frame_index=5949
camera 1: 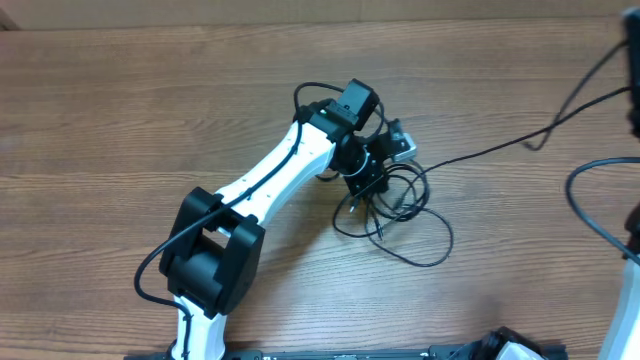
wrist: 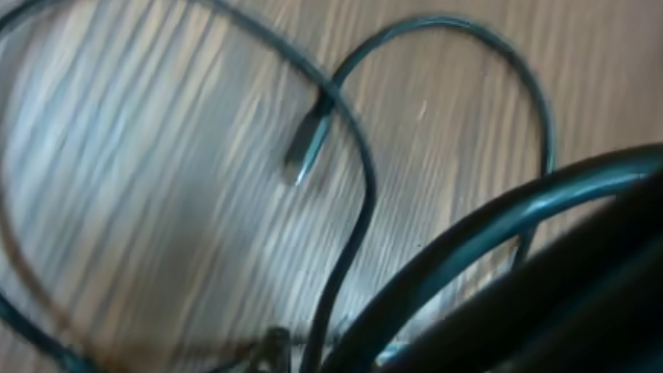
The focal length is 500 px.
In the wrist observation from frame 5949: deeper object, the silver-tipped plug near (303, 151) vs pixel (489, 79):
Pixel (489, 79)
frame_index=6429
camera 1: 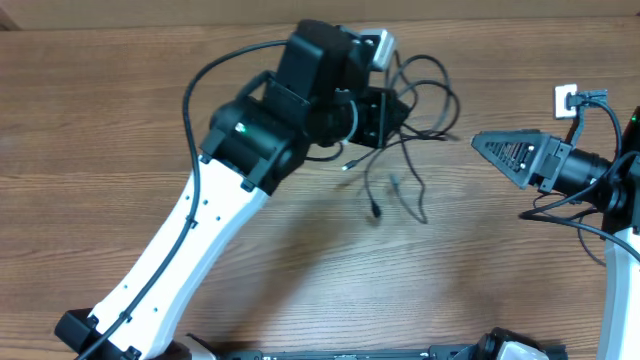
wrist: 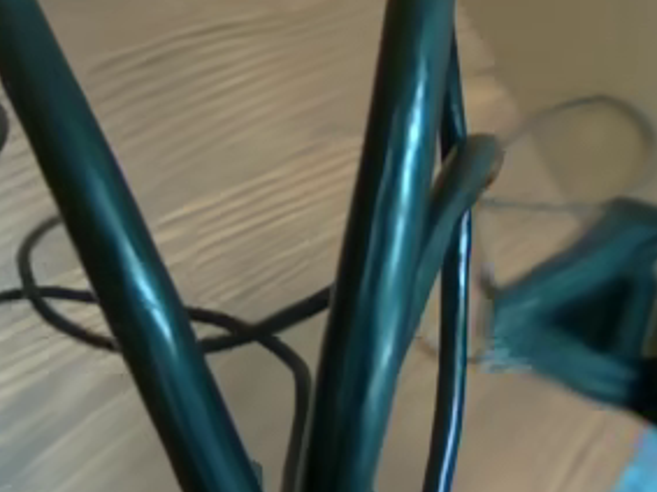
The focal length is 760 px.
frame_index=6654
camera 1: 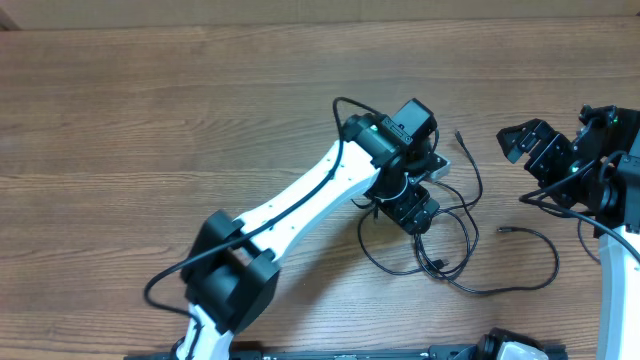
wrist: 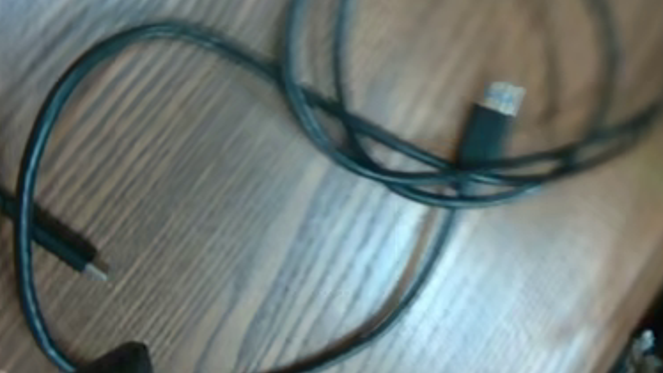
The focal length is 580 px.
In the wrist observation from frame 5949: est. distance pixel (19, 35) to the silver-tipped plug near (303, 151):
0.107 m
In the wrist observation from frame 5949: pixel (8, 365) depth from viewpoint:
0.158 m
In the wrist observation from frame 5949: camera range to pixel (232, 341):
0.184 m
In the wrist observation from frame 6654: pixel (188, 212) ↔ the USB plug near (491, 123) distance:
0.123 m
